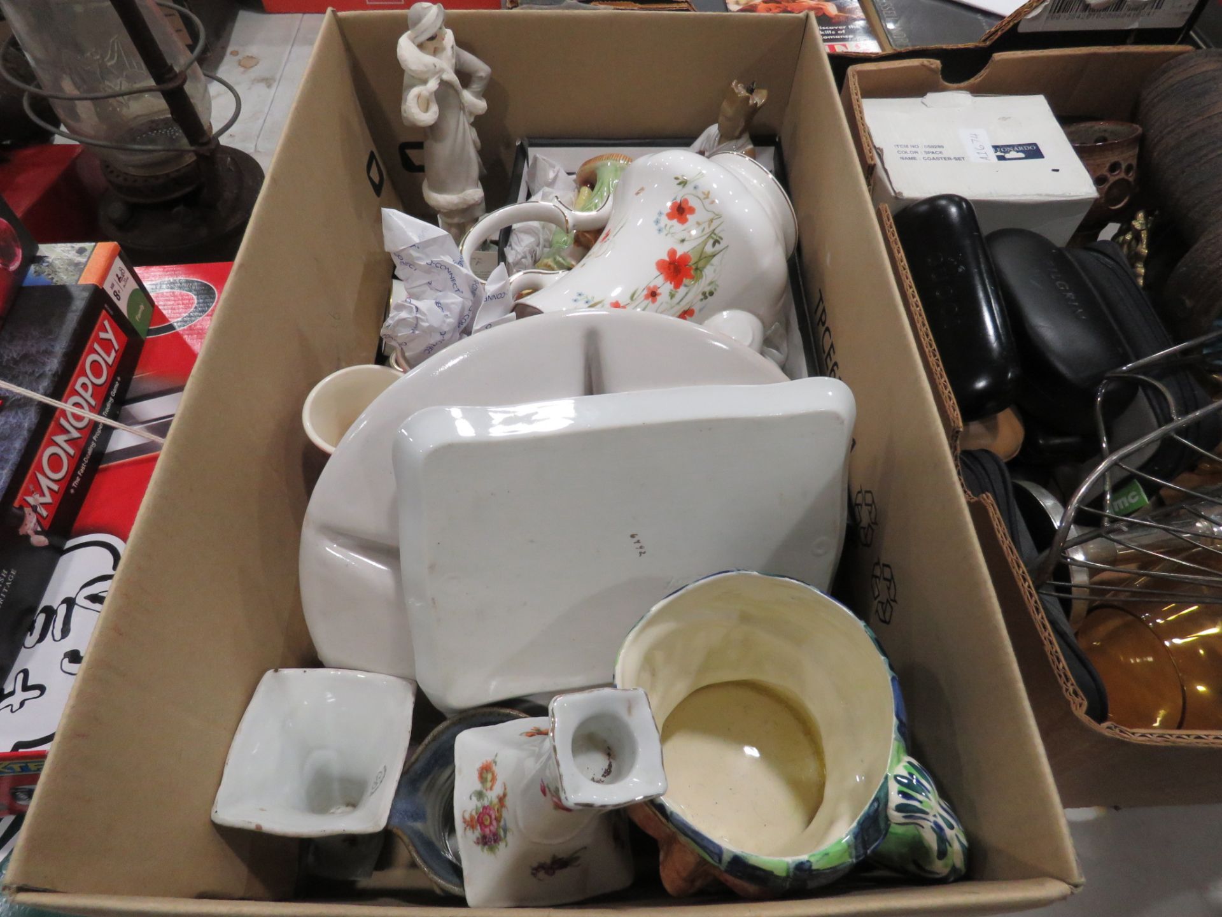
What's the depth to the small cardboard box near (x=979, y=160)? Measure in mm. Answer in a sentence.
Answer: Its depth is about 582 millimetres.
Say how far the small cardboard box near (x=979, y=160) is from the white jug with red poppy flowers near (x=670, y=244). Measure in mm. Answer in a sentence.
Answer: My estimate is 257 millimetres.
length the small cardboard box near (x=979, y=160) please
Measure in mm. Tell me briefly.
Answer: Around 159 millimetres long.
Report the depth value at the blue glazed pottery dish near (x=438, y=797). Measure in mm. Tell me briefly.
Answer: About 401 millimetres from the camera.
